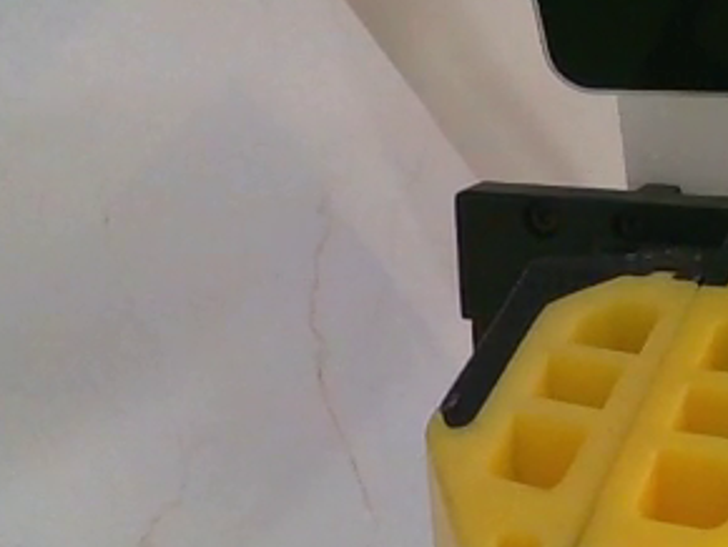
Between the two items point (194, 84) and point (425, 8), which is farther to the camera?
point (425, 8)

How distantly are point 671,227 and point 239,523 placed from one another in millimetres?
185

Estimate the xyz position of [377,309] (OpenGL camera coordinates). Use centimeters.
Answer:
(0.7, -1.6, -43.5)

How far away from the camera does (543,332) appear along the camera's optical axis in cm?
13.1

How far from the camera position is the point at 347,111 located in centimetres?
53.7

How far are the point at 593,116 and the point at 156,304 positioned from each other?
1.357 feet

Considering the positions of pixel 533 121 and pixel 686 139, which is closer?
pixel 686 139

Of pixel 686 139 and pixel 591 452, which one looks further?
pixel 686 139

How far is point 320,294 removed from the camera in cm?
40.6

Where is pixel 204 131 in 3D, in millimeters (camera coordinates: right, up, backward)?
(-63, 56, -416)

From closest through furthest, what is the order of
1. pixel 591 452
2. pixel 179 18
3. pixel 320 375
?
pixel 591 452 → pixel 320 375 → pixel 179 18

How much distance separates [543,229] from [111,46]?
0.917 ft

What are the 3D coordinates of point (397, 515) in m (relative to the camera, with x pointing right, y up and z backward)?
(0.013, -0.088, -0.355)

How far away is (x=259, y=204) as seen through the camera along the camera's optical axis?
0.41 m

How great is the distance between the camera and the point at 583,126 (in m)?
0.66

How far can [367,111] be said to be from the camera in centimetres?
55.9

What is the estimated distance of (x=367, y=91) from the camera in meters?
0.58

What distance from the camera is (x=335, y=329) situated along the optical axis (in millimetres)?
400

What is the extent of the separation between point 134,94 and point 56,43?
0.03m

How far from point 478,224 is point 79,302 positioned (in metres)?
0.17

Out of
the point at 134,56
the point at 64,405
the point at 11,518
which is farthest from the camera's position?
the point at 134,56

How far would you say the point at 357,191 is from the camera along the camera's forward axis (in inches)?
19.27

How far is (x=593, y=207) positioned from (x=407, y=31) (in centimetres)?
55.6
